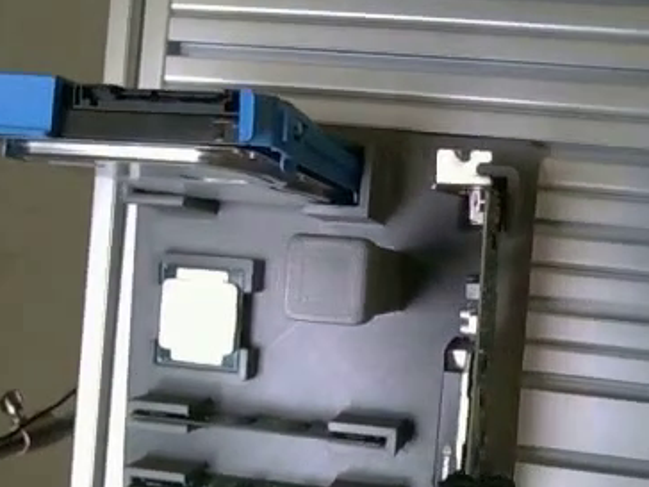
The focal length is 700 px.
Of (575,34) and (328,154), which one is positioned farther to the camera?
(575,34)

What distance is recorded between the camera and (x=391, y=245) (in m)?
0.36

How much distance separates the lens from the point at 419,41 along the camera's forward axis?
1.235 ft

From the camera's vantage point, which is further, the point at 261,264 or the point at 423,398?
the point at 261,264

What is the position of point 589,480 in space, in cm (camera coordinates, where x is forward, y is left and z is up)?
(33.8, -13.6, -12.2)

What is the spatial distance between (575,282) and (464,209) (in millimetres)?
71

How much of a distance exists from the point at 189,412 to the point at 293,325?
0.07 meters

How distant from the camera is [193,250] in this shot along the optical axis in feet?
1.29

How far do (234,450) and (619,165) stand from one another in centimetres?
25.2

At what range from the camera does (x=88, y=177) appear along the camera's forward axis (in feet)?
4.49

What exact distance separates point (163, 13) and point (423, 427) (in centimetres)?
26.9

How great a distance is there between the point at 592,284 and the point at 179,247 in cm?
22.1

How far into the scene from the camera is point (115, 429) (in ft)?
1.36

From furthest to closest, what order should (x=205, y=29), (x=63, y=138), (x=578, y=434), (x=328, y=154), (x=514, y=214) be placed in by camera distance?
(x=205, y=29)
(x=578, y=434)
(x=514, y=214)
(x=328, y=154)
(x=63, y=138)

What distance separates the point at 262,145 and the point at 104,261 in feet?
0.73

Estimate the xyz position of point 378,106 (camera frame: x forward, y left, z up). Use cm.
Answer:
(38.0, -3.0, 7.2)

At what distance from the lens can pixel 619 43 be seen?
34.6 cm

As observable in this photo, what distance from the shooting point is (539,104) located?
1.166 ft

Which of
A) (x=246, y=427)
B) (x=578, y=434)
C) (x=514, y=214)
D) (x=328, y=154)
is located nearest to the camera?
(x=328, y=154)

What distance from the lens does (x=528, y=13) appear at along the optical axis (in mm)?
360

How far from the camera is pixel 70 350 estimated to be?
1354 millimetres

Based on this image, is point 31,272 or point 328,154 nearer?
point 328,154

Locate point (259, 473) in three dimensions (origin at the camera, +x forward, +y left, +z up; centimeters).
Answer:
(37.7, 3.5, -12.4)
